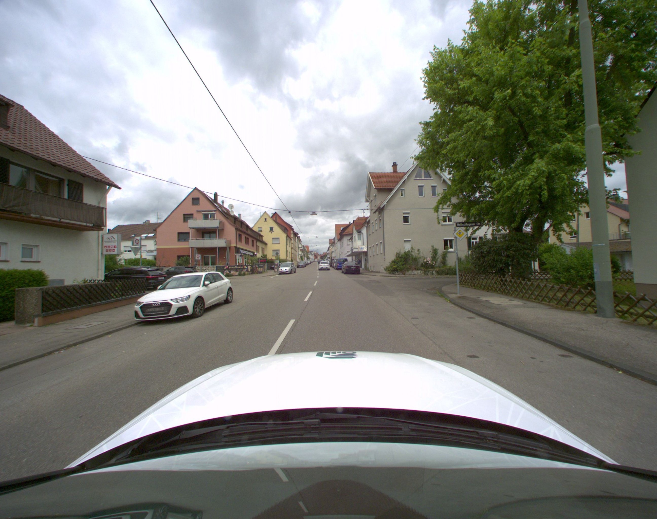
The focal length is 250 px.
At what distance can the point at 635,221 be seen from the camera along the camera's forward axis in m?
10.1

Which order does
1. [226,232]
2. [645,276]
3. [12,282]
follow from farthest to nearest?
[226,232]
[645,276]
[12,282]

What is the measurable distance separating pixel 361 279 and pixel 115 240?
15.7 meters

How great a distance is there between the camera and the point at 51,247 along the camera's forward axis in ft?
35.6

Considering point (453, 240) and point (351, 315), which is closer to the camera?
point (351, 315)

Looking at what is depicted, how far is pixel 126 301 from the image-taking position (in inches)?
415

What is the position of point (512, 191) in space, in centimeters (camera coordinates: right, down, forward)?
(666, -244, 910)

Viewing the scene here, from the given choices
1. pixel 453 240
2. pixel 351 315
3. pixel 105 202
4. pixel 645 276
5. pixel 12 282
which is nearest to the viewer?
pixel 351 315

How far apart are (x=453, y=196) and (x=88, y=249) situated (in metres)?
19.3

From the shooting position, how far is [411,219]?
26592 millimetres

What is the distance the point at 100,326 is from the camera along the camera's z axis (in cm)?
717

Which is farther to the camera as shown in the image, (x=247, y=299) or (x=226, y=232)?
(x=226, y=232)

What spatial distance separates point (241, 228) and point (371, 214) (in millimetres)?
23948

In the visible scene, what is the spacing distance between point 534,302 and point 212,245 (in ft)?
117

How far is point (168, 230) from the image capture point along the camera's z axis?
36420 mm

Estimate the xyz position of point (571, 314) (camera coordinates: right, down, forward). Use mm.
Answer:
(6008, 1392, 6187)

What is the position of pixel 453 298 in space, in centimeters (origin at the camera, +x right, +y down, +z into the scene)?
(467, 153, 952)

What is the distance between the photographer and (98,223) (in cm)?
1205

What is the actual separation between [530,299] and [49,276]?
57.1 feet

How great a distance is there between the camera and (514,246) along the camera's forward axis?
31.8 ft

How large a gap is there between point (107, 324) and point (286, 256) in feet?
173

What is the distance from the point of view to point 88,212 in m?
11.6

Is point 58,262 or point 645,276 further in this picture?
point 58,262
